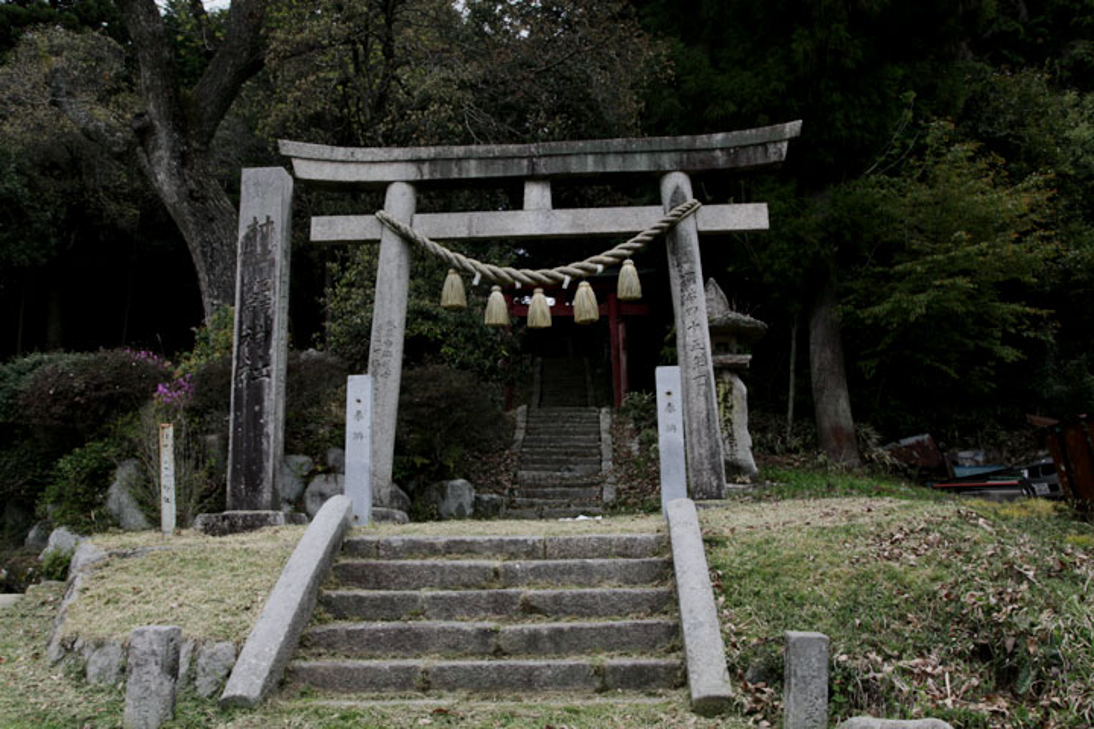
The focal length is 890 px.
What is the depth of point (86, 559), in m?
7.258
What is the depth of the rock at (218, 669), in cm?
529.3
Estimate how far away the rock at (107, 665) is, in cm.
557.8
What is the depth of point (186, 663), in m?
5.328
